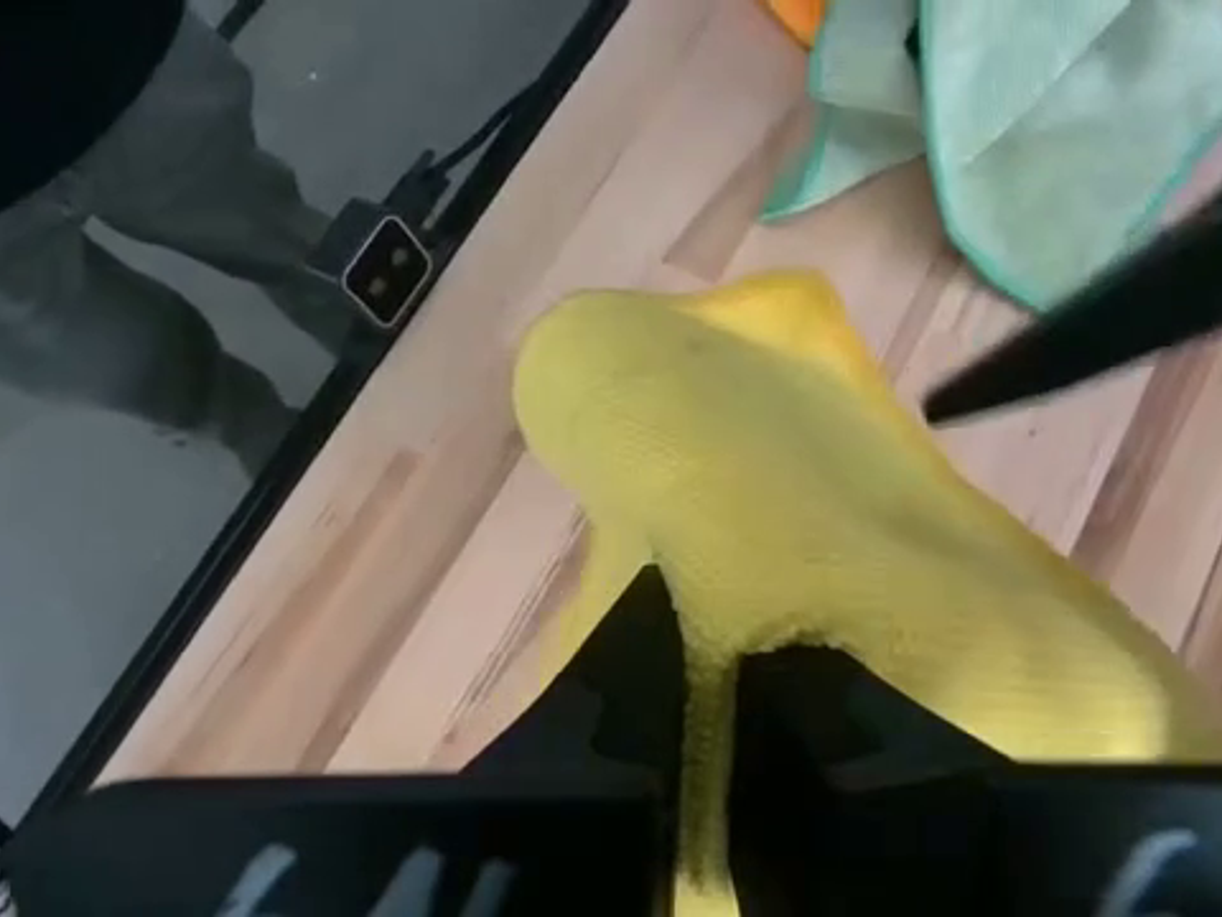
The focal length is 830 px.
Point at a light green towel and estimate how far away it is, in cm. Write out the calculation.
Location: (1062, 110)
Edges: (805, 155), (1200, 155)
Span in the image = 1200 - 805 = 395 px
Physical span ~ 16.9 cm
Distance from the camera = focal length * physical span / span in the image = 830 * 16.9 / 395 = 35.5 cm
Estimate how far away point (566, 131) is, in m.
0.44
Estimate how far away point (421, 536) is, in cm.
37.6
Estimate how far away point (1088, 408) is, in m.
0.33
